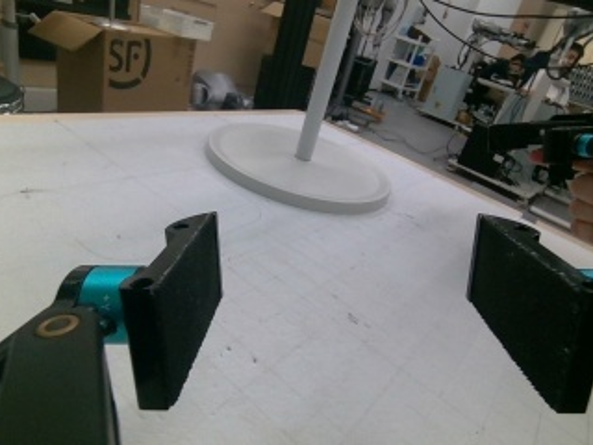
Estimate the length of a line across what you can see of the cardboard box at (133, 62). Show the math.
True size ≈ 55.1 cm
Opposite edges: (58, 62), (191, 62)
Apparent size = 191 - 58 = 133 px
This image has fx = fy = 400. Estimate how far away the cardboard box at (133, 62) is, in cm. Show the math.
Depth = focal length * true size / apparent size = 400 * 55.1 / 133 = 165.7 cm
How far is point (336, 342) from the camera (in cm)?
22.7
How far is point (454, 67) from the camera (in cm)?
424.6
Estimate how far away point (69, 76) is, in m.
1.627
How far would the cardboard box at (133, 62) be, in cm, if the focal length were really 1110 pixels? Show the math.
Depth = focal length * true size / apparent size = 1110 * 55.1 / 133 = 459.9 cm
